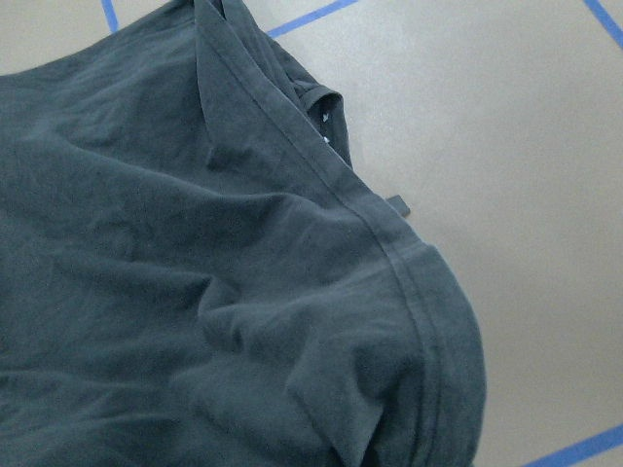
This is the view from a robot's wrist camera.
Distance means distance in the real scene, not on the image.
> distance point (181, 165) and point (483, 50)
26.8 centimetres
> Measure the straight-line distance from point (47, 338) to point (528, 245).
35.9 centimetres
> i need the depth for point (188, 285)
33.2 centimetres
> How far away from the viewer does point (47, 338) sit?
33.6 centimetres
